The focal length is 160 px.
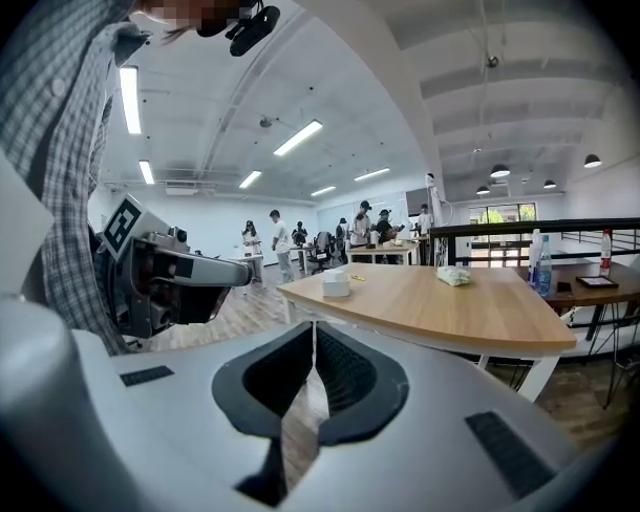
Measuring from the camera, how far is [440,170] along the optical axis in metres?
2.55

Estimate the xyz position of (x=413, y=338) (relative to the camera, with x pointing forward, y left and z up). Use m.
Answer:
(0.396, -0.269, -0.237)

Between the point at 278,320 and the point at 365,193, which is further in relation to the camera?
the point at 365,193

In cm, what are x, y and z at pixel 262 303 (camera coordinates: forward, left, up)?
(255.3, 96.0, -81.2)

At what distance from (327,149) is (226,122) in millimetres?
2946

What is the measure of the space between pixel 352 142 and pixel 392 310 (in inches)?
192.16

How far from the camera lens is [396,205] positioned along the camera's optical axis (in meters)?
5.16

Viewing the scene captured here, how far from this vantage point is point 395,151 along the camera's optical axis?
4359 mm

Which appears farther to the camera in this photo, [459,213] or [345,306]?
[459,213]

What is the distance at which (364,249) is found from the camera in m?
2.55

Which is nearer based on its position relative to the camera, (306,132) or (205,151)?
(306,132)

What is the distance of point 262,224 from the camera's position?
579.9 centimetres

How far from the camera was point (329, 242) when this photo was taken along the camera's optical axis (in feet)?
14.78

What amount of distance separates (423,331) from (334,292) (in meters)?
0.39

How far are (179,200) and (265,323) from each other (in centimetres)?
499.2

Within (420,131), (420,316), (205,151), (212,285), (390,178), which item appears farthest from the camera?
(390,178)

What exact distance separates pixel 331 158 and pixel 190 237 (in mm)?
5258

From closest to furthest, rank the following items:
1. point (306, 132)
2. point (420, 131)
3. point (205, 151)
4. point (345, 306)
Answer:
point (345, 306) < point (420, 131) < point (306, 132) < point (205, 151)

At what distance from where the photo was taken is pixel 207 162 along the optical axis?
136.75 inches

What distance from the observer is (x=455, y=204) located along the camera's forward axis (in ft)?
14.96

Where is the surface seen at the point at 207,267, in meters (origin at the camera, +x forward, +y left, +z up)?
(0.152, 0.123, -0.013)

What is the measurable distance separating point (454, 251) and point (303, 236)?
4359 mm

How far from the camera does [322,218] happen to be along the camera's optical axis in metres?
6.44
